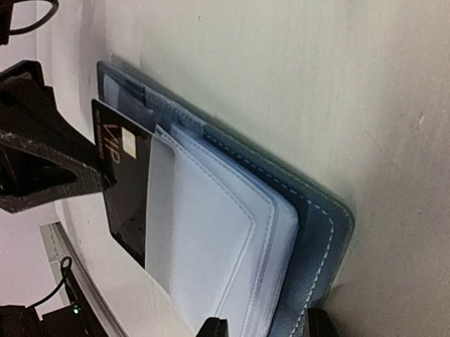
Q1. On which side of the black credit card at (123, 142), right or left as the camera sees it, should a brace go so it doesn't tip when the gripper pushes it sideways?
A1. left

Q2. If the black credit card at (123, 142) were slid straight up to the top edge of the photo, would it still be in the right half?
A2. no

